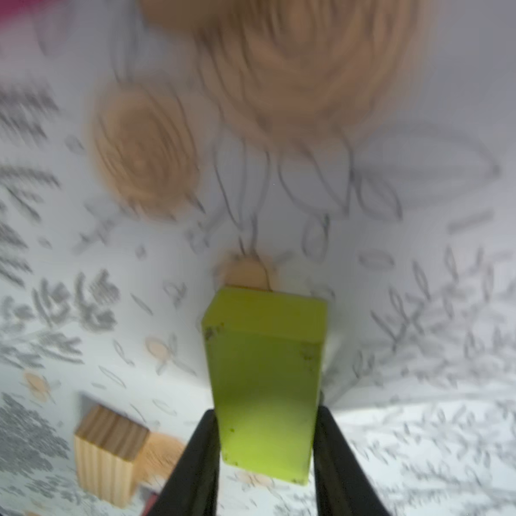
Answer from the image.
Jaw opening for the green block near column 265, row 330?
Around 2.9cm, I'd say.
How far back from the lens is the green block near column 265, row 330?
The depth is 6.9cm.
